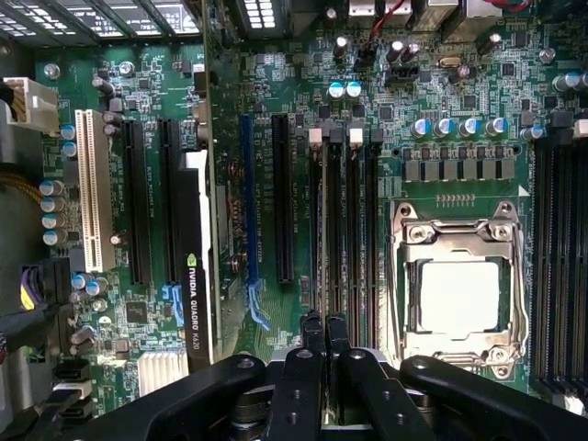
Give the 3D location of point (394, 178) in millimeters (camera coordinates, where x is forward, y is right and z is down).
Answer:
(202, 56, -26)

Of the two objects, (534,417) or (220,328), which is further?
(220,328)

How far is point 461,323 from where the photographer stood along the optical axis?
0.20 metres

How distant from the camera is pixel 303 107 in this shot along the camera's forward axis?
0.20 metres

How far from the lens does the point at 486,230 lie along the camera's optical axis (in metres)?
0.20

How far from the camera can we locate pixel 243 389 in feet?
0.32

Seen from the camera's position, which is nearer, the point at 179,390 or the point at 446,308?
the point at 179,390

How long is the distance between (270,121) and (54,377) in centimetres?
19.2

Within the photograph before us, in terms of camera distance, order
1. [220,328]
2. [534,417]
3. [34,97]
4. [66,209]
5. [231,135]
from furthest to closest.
1. [66,209]
2. [34,97]
3. [231,135]
4. [220,328]
5. [534,417]

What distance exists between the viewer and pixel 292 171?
202mm

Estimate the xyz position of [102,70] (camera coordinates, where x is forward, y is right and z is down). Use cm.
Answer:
(19.9, -10.6, -8.6)

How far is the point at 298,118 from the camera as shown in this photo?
20.0 cm

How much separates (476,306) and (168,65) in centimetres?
21.7

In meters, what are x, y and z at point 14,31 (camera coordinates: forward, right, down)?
(0.181, -0.141, -0.097)

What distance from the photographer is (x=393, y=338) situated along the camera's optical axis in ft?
0.68

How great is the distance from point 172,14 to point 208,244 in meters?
0.12

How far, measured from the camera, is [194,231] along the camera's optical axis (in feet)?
0.44

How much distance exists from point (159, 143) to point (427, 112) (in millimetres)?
149

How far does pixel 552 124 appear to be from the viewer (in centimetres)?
19.3

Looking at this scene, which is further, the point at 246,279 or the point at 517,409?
the point at 246,279

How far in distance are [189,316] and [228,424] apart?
0.05 m

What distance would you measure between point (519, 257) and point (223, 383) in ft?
0.59

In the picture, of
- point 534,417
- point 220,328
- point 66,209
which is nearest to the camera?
point 534,417
